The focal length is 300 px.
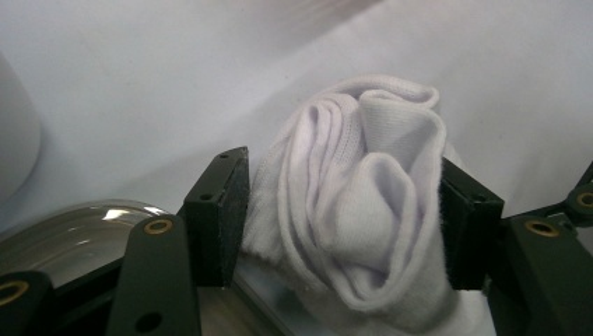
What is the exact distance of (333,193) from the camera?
0.281 feet

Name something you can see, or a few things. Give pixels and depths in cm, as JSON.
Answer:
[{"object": "bunched white sock", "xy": [357, 210], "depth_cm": 7.8}]

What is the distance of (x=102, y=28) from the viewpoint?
0.112 m

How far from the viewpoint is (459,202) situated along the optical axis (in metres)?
0.071

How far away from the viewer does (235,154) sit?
3.46 inches

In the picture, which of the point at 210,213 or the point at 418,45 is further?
the point at 418,45

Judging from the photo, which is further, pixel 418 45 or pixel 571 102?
pixel 571 102

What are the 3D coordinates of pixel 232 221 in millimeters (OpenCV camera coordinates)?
(-16, 14, 77)

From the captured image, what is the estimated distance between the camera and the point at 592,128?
0.624ft

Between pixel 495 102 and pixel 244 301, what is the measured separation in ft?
0.550

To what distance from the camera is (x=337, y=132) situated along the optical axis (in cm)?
9.7

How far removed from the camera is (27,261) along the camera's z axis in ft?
0.267

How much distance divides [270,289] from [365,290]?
0.126ft

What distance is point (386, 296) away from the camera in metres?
0.072

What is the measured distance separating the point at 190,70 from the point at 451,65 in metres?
0.138

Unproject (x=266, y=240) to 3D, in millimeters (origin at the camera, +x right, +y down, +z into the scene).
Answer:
(-9, 21, 88)

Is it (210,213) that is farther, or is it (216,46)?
(216,46)

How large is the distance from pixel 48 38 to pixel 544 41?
27.8cm
